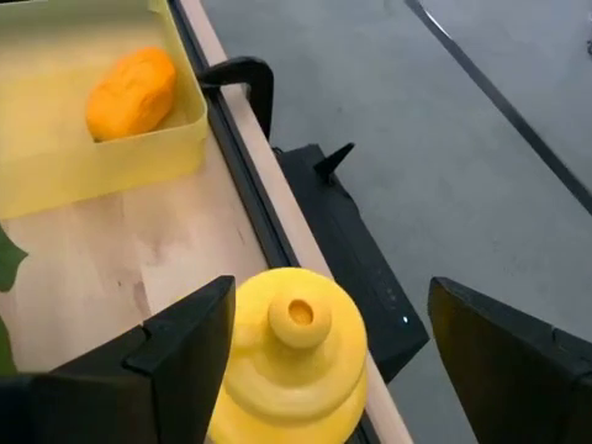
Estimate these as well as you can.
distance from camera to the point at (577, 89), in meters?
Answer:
1.89
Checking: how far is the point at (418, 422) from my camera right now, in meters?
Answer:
1.09
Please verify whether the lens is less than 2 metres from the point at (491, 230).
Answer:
Yes.
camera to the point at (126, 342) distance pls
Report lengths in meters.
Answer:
0.07
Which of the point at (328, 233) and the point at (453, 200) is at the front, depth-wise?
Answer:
point at (328, 233)
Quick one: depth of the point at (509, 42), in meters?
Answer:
2.03
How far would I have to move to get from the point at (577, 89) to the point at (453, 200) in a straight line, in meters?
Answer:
1.02
